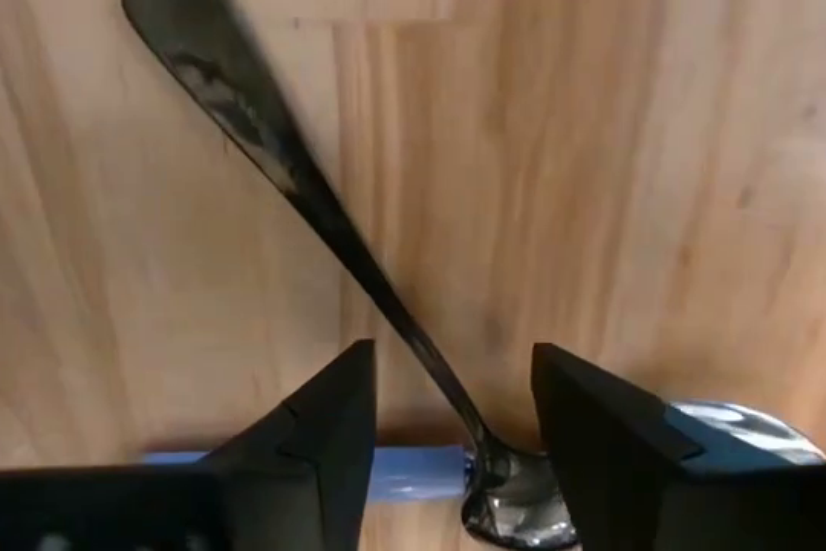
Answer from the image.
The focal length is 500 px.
Question: How far do I shift left or right to line up with the black spoon located at [514, 513] in centimetres?
Answer: right by 1.3

Question: How far do I shift left or right to line up with the pale blue handle located at [416, 473] in centimetres?
Answer: left by 1.2

Question: How far into the scene is the pale blue handle located at [416, 473], counting from the camera in centimetres? Digits only.
Answer: 12.0

